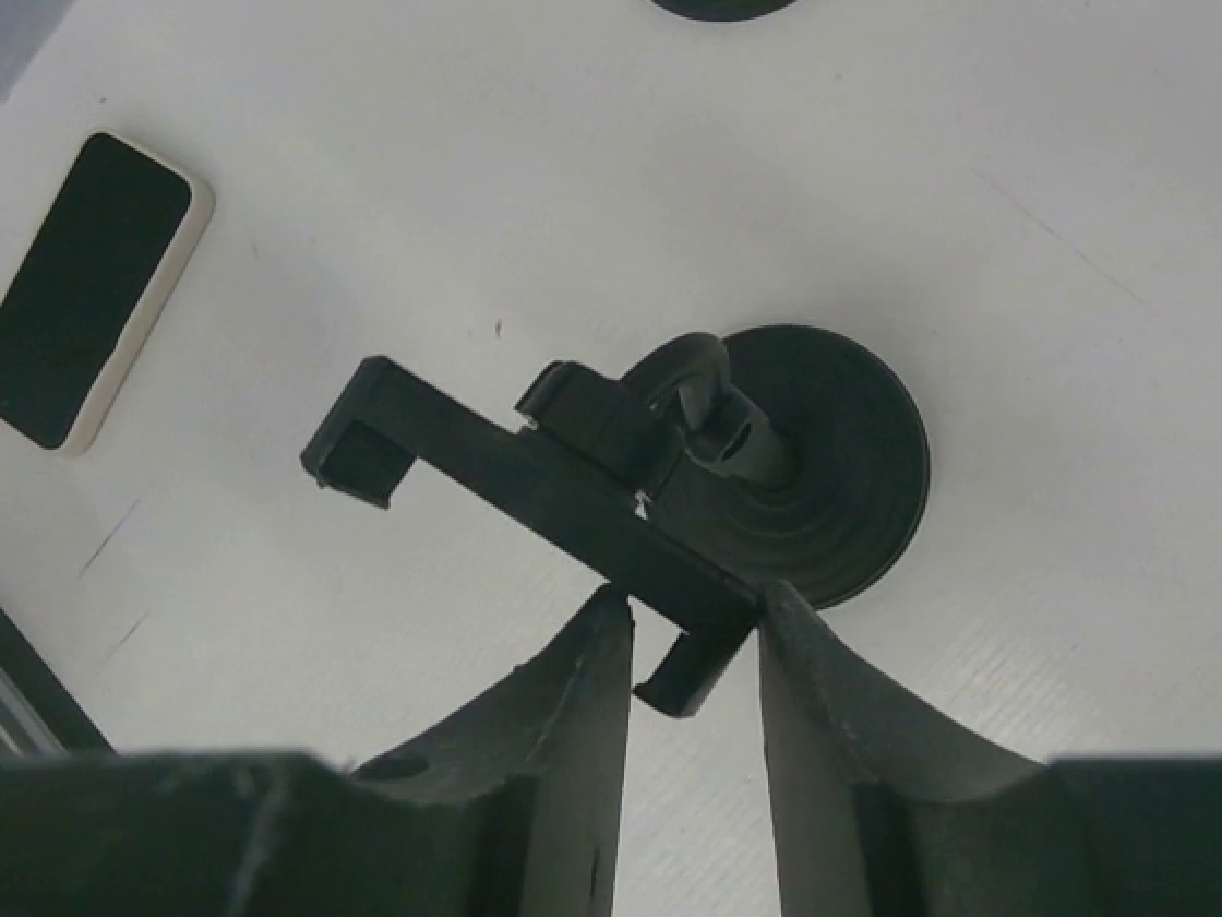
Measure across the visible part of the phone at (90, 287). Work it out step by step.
Actual size ≈ 14.6 cm
Opposite edges: (17, 428), (159, 157)
Apparent size = √((159 − 17)² + (428 − 157)²) = 306 px
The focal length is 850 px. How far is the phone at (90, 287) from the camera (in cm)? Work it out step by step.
Depth = focal length × actual size ÷ apparent size = 850 × 14.6 ÷ 306 = 40.6 cm
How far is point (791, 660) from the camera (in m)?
0.10
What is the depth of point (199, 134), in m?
0.40
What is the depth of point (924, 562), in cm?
32.6
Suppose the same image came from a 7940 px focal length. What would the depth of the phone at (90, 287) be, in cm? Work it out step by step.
Depth = focal length × actual size ÷ apparent size = 7940 × 14.6 ÷ 306 = 378.8 cm
